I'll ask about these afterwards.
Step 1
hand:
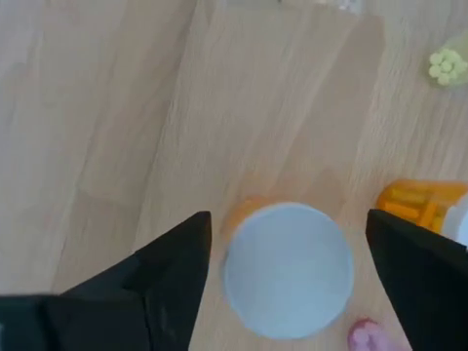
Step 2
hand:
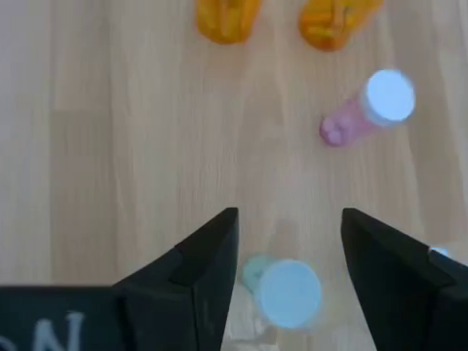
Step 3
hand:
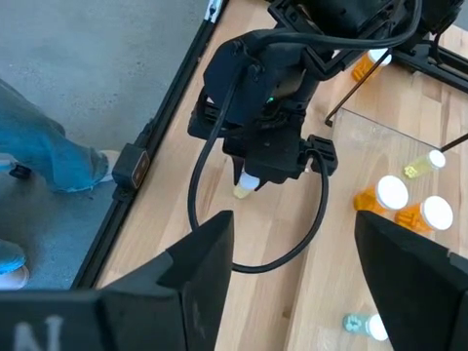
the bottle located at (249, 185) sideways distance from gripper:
Left 0.024 m.
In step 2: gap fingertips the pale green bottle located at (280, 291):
0.029 m.
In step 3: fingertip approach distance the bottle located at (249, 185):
0.284 m.
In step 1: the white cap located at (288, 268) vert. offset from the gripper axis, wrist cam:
Down 0.008 m.
